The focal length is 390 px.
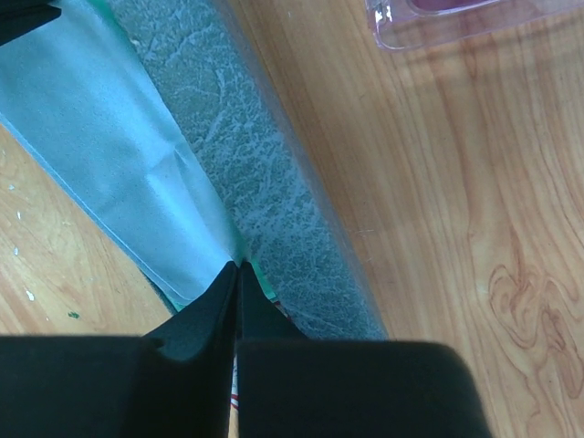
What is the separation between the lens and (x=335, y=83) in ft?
0.485

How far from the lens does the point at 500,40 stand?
0.460ft

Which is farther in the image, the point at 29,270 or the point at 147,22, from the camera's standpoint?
the point at 29,270

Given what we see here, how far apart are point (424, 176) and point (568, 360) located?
11.4 cm

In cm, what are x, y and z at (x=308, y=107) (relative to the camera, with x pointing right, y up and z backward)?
(0.6, 4.3, -15.2)

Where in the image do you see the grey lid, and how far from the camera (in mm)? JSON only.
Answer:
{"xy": [272, 182], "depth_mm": 86}

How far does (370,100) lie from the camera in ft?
0.492

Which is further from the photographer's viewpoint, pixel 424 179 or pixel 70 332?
pixel 70 332

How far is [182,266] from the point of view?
16.2 centimetres

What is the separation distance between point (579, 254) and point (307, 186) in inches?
5.56

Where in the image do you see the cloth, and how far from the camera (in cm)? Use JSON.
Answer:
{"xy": [99, 146], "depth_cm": 14.4}

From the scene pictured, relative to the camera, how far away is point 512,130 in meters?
0.152

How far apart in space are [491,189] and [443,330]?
2.73 inches

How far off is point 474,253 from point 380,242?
1.53 inches

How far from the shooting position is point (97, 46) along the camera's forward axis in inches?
5.23

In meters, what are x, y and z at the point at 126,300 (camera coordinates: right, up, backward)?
(-0.084, -0.042, -0.192)

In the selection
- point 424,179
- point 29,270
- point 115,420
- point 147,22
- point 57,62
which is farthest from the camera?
point 29,270

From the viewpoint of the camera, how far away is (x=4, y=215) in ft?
0.581

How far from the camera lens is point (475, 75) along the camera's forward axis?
0.145 m
